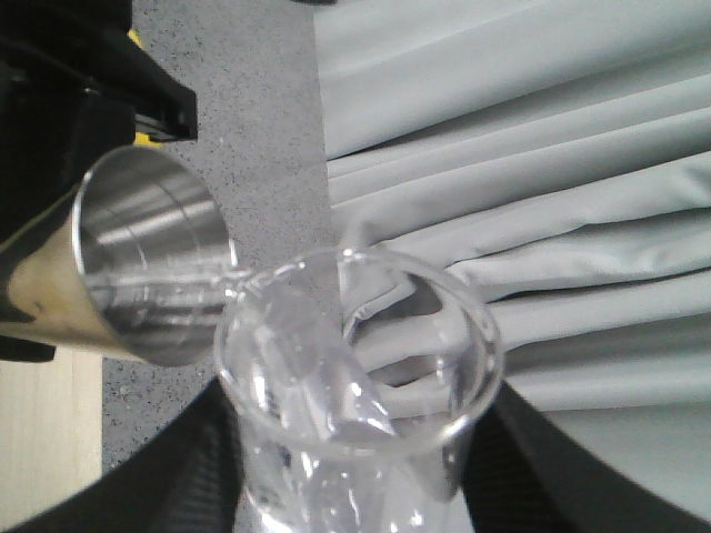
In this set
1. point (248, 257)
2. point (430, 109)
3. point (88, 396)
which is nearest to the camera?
point (88, 396)

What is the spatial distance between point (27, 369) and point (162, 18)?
266 millimetres

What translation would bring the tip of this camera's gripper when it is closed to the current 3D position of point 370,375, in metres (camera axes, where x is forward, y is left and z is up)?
(0.028, -0.002, -0.001)

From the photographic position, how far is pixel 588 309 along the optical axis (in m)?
0.467

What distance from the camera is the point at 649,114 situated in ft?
1.569

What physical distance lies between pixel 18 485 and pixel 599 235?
44.9 centimetres

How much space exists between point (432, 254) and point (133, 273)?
1.401ft

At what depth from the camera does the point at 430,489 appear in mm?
102

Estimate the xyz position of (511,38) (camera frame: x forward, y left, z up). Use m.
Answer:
(0.550, -0.152, 0.217)

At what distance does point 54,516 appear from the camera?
0.210 feet

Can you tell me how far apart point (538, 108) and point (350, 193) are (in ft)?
0.700

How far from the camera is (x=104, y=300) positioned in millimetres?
124

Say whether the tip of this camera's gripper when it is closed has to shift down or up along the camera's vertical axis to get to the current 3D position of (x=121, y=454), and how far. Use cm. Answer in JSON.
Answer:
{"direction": "down", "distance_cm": 7.5}

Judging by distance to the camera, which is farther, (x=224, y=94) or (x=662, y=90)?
(x=662, y=90)

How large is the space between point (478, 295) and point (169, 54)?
0.323 meters

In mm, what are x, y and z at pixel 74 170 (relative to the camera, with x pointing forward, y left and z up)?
(134, 70, 21)

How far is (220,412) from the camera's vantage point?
9.2 cm

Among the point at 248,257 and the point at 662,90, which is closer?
the point at 248,257

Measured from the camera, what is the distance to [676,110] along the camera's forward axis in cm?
46.9

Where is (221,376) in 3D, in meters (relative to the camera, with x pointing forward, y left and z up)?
(0.100, 0.025, -0.022)

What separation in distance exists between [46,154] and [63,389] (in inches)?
6.19

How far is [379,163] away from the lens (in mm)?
596

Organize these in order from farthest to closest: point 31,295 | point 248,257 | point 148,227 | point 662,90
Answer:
point 662,90 > point 248,257 > point 148,227 > point 31,295

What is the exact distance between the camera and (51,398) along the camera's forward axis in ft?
0.795

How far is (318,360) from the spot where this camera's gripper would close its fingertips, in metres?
0.026

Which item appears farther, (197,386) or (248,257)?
(248,257)

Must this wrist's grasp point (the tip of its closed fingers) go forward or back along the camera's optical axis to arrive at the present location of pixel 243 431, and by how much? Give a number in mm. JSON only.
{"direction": "back", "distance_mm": 19}
